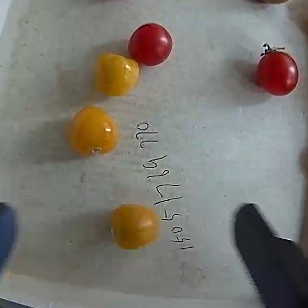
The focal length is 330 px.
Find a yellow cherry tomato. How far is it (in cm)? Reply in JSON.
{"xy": [132, 226], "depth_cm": 13.0}
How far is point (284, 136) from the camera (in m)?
0.153
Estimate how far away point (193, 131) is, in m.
0.153
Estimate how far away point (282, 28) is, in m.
0.165
